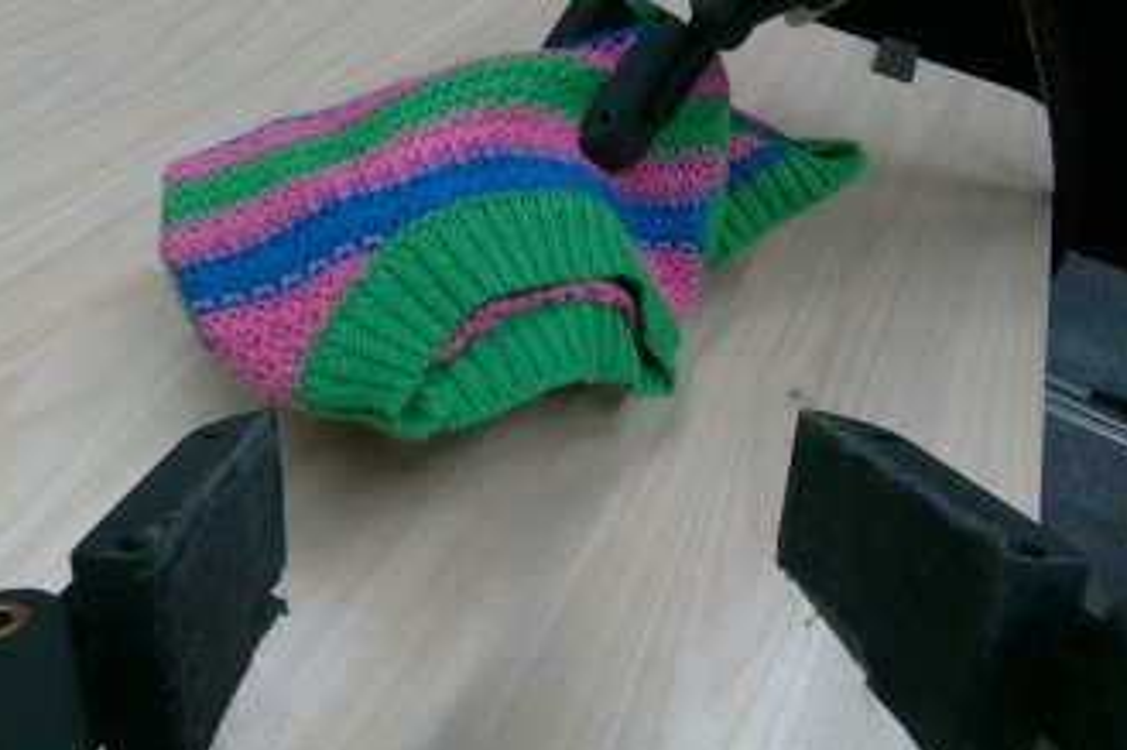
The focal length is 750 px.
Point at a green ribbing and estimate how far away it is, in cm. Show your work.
Pixel: (512, 244)
Opposite edges: (317, 340), (648, 281)
Size in the image = √((648 − 317)² + (340 − 281)²) = 336 px
True size ≈ 8.0 cm
Depth = focal length × true size ÷ size in the image = 750 × 8.0 ÷ 336 = 17.9 cm
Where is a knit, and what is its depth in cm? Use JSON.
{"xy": [426, 272], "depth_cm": 16.2}
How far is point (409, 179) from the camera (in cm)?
16.9
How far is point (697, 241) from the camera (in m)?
0.199
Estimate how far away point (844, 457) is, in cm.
8.8
